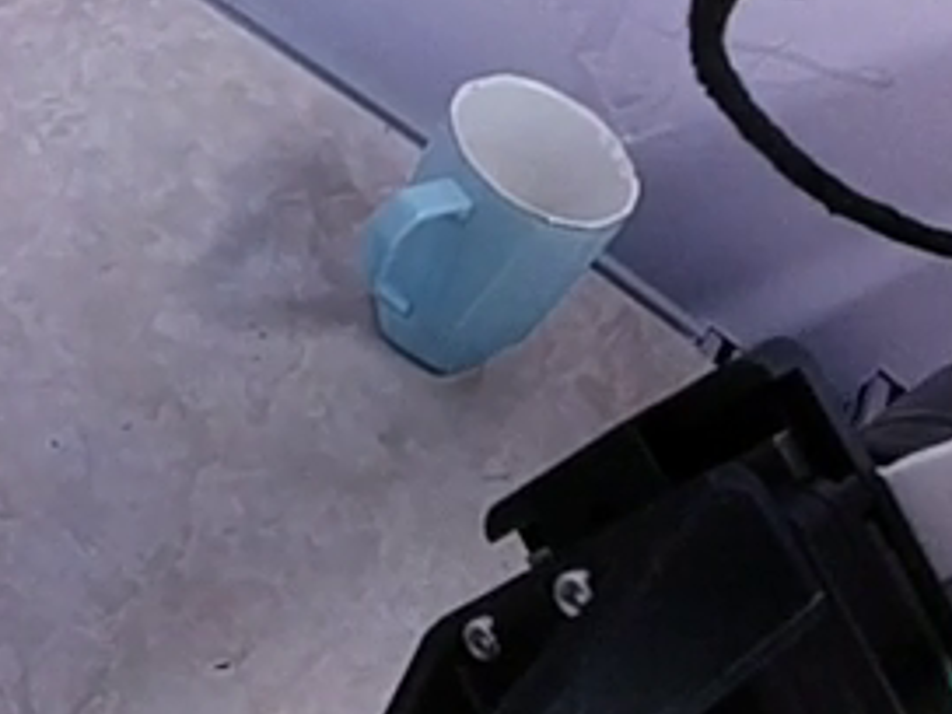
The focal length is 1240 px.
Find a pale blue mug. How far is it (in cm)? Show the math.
Location: (446, 313)
Opposite edges: (408, 356), (576, 103)
Size in pixels = √((576 − 408)² + (356 − 103)²) = 304 px
Real size ≈ 12.8 cm
Depth = focal length × real size / size in pixels = 1240 × 12.8 / 304 = 52.2 cm
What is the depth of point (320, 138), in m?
0.597
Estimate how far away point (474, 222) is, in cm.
45.7
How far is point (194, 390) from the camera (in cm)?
47.6
